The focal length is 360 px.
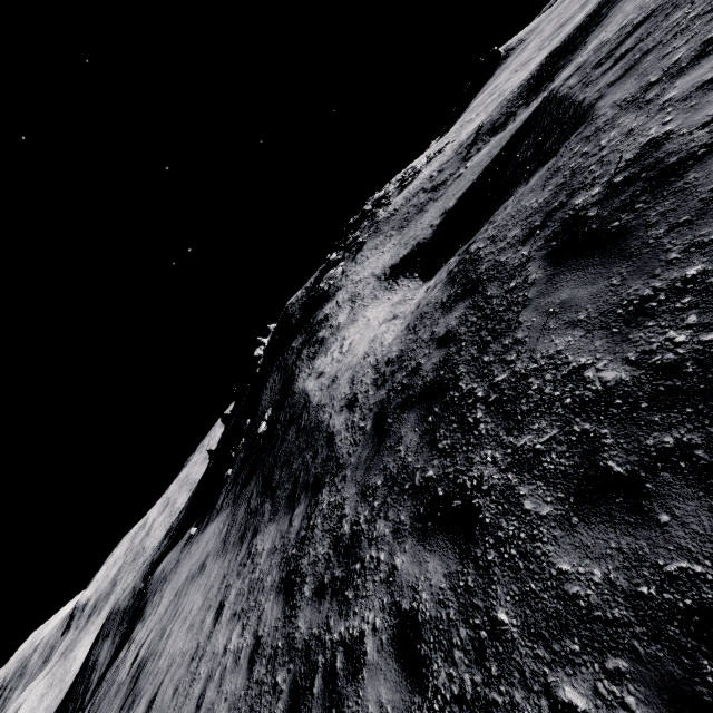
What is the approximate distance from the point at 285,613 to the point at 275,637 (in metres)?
0.31

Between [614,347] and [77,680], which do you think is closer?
[614,347]

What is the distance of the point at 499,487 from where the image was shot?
9.67 feet

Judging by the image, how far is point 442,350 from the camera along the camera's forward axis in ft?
18.9

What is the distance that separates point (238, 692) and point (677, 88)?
960 cm

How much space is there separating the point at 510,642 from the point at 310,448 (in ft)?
26.4

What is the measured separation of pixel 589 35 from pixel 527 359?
690 inches

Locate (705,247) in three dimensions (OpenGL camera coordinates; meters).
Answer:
(2.39, 0.74, -2.44)

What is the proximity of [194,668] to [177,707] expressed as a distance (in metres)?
0.65

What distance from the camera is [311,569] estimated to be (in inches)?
217

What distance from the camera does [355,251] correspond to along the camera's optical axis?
30.8 meters

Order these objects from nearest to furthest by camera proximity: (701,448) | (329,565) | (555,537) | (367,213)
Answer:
(701,448)
(555,537)
(329,565)
(367,213)

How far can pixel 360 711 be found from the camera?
9.65 feet

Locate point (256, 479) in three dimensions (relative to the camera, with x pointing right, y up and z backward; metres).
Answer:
(-4.23, -5.22, -15.11)

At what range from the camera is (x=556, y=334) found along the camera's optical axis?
3365mm

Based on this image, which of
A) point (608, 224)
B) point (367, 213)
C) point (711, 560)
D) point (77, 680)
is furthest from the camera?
point (77, 680)

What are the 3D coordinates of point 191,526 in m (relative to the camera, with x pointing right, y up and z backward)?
(-16.24, -16.68, -35.00)

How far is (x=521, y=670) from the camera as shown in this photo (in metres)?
2.02

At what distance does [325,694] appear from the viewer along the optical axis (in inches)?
136

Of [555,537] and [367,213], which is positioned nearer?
[555,537]

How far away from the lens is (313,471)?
8.56 meters

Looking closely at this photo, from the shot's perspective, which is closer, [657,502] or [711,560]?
[711,560]

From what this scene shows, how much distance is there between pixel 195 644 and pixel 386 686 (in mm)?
8388
